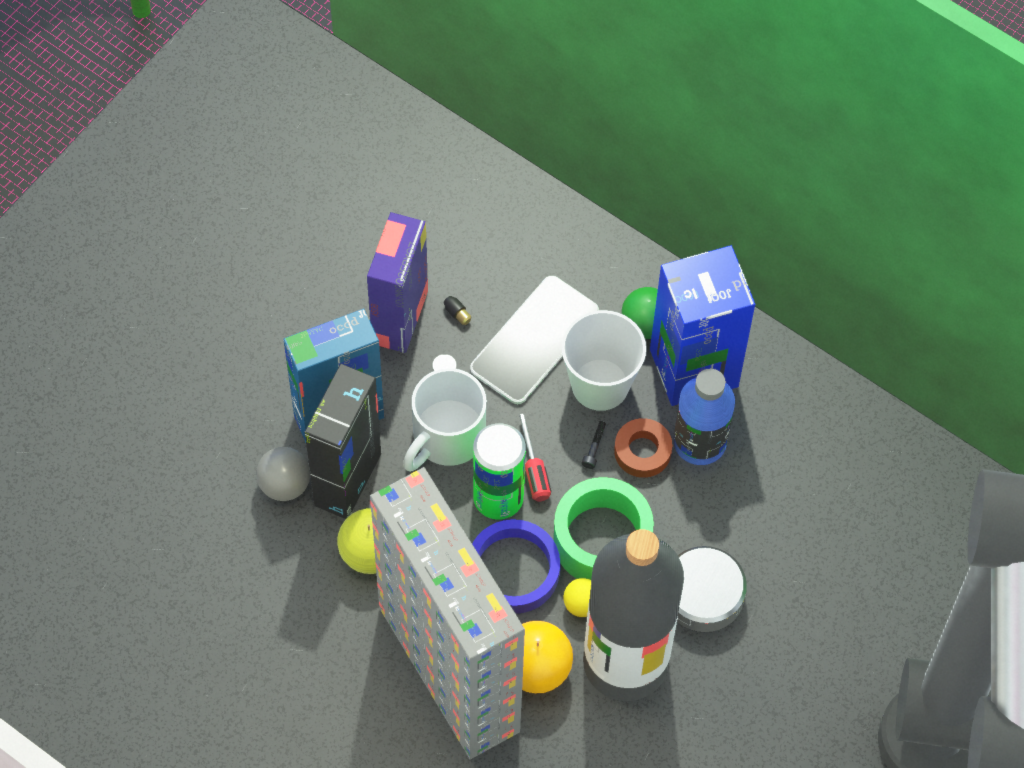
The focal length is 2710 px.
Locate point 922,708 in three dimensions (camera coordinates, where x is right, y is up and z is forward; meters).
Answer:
(0.396, -0.313, 2.616)

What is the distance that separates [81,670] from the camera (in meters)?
2.776

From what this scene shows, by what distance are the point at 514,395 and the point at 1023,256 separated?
22.15 inches

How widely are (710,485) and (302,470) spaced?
43.2 cm

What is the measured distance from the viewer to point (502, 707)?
2.651 meters

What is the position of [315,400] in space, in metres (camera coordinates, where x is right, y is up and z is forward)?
(-0.203, -0.017, 2.798)

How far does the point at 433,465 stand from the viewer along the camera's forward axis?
2882 mm

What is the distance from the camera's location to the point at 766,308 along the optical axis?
132.13 inches

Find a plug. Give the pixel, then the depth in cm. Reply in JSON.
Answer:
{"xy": [457, 310], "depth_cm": 294.4}

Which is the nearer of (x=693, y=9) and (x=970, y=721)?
(x=970, y=721)

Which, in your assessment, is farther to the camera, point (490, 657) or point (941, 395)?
point (941, 395)

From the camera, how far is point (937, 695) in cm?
257.3

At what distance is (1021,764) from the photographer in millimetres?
2264

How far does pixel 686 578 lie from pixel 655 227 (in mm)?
707

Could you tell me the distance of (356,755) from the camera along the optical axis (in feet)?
8.991

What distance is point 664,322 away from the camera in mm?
2832

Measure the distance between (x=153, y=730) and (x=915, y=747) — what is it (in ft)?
2.517

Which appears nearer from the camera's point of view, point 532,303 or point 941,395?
point 532,303
